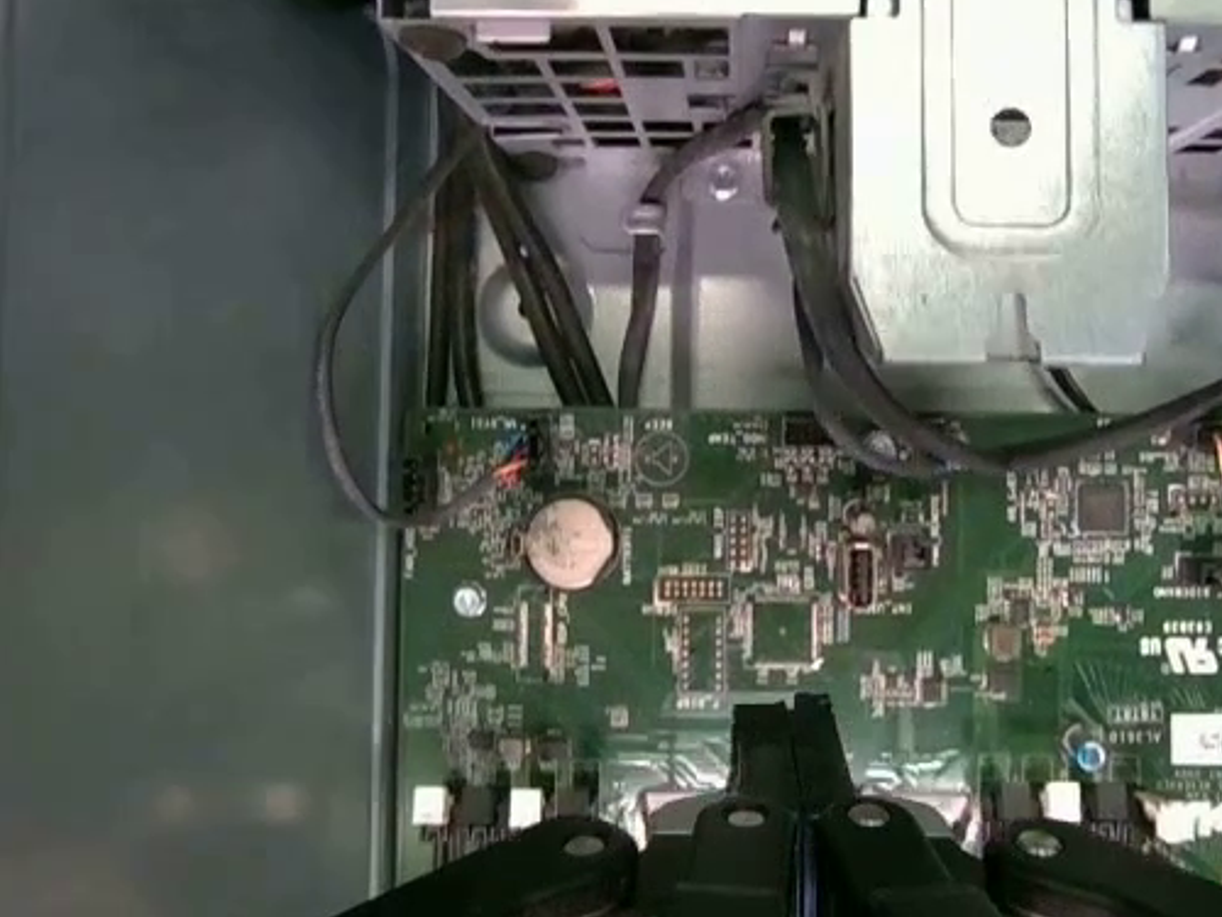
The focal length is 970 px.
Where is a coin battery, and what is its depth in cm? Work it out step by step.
Location: (570, 534)
Edges: (545, 581), (598, 502)
Span in pixels = √((598 − 545)² + (581 − 502)²) = 95 px
Real span ≈ 2.1 cm
Distance from the camera = focal length × real span ÷ span in pixels = 970 × 2.1 ÷ 95 = 21.4 cm
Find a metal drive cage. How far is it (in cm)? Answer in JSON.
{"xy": [1010, 113], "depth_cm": 14.8}
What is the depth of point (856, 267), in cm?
14.5
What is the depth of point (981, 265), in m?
0.145
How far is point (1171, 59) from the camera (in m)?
0.165
